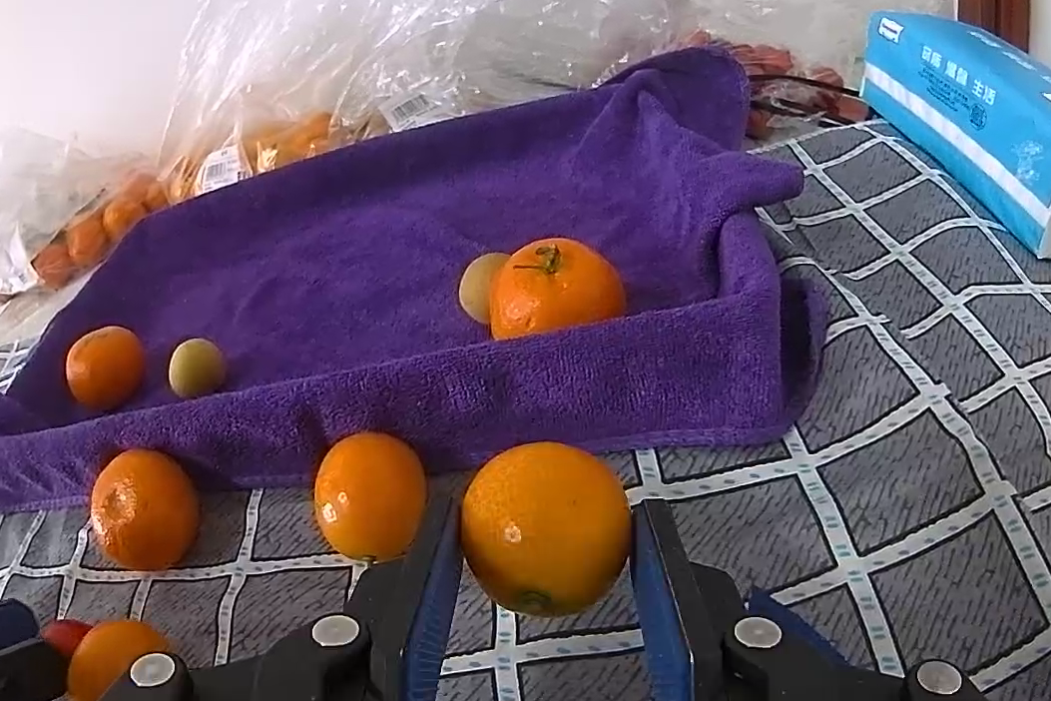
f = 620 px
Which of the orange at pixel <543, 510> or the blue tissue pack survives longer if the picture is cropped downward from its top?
The orange
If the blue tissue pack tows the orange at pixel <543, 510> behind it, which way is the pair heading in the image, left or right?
Right
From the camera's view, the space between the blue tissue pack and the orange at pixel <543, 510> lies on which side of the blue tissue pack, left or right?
Left
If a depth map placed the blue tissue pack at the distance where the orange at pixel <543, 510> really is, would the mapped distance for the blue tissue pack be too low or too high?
Too low
